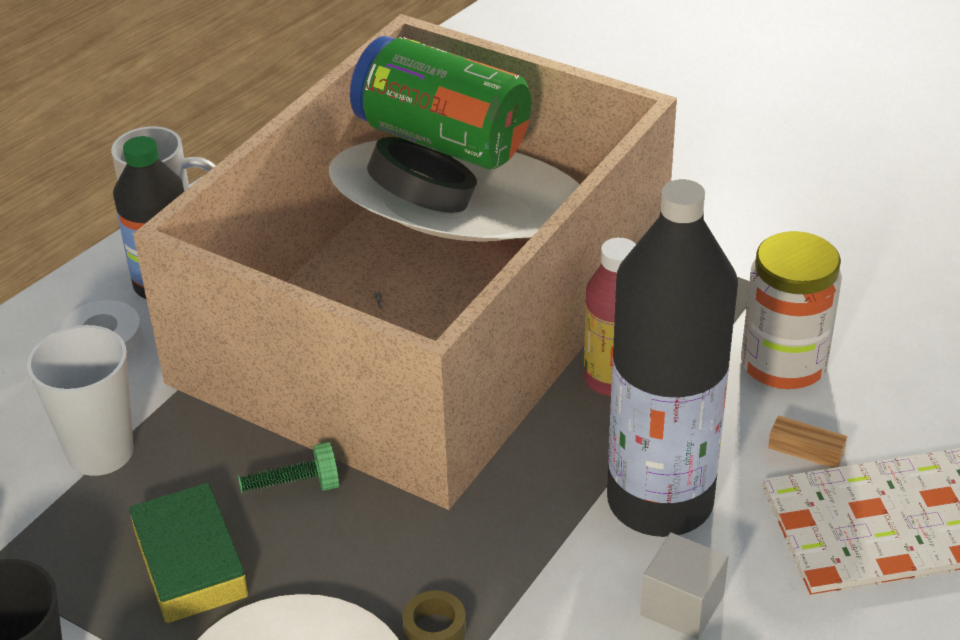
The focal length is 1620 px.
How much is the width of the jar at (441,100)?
0.3 feet.
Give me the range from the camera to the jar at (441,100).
4.7 feet.
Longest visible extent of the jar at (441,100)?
0.5 feet.
